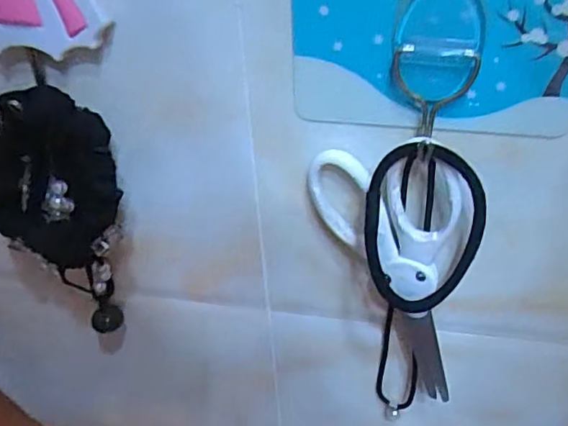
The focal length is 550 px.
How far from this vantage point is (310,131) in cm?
20.2

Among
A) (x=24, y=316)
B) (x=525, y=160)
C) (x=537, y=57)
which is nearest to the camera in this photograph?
(x=537, y=57)

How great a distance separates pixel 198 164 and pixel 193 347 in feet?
0.39

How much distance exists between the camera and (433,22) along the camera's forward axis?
16.9 centimetres

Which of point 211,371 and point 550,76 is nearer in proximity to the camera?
point 550,76

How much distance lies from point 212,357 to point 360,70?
0.18 meters

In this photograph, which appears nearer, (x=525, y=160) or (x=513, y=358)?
(x=525, y=160)

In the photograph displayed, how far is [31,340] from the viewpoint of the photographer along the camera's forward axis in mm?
322

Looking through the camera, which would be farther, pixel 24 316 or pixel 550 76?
pixel 24 316

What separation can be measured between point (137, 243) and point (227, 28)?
0.11m

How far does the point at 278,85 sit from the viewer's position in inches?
7.69

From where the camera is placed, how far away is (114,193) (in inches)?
8.44

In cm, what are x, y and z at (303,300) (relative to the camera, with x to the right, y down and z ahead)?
(0.9, 4.1, 25.8)

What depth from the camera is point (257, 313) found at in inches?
10.68

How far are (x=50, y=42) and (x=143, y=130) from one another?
1.79 inches

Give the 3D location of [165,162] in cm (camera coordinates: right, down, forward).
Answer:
(-4.8, -2.1, 22.8)

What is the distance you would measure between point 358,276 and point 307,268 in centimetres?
2.3

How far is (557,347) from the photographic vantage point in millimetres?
242

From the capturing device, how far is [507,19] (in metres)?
0.16

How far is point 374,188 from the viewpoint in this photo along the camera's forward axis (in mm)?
191

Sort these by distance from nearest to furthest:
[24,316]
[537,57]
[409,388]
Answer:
[537,57], [409,388], [24,316]

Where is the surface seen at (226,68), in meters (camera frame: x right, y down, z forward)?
(-0.021, -0.052, 0.200)
